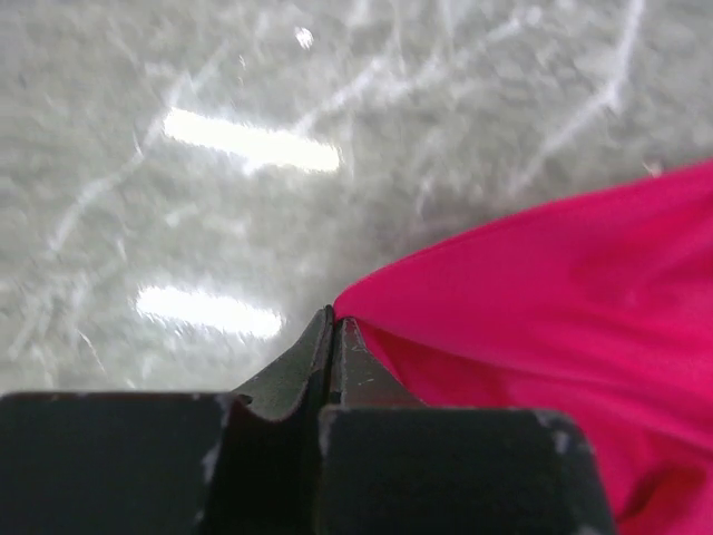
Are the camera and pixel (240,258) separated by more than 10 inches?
nope
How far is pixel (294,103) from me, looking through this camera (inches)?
I'd say 7.9 inches.
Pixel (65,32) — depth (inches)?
Somewhere near 7.6 inches.
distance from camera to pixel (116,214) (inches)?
8.1 inches from the camera.
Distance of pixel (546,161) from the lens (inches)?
About 8.2 inches from the camera.
